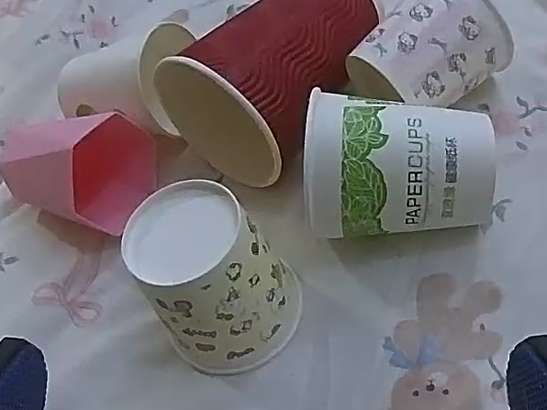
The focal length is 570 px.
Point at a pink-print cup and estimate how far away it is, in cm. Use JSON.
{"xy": [443, 41], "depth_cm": 26.8}
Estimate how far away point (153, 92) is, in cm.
31.5
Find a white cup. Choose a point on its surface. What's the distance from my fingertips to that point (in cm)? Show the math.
Where the fingertips would meet: at (280, 338), depth ≈ 12.9 cm
White cup: at (224, 298), depth ≈ 22.3 cm
Forward = object depth − fingertip depth = 22.3 − 12.9 = 9.4 cm
Right of the fingertips ≈ -2.2 cm
Down from the fingertips ≈ 1.0 cm
Distance = √(forward² + right² + down²) = √(9.4² + (-2.2)² + 1.0²) = 9.7 cm
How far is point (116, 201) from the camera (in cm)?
31.0
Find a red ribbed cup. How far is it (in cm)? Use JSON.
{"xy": [280, 49], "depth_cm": 28.0}
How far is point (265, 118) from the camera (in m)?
0.265
